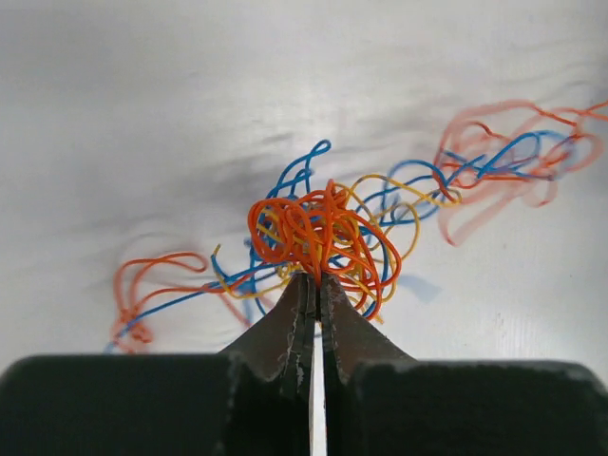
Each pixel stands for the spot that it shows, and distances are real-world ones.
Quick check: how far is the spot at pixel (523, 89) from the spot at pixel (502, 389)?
Approximately 27.5 cm.
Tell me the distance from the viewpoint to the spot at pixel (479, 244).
It's roughly 27.9 cm from the lens.
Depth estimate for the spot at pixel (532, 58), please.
Roughly 25.4 cm from the viewpoint.
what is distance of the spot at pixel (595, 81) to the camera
The spot at pixel (595, 81) sits about 27.2 cm away.
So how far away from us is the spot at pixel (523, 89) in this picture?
Around 25.8 cm.
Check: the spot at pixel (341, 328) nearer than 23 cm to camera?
yes
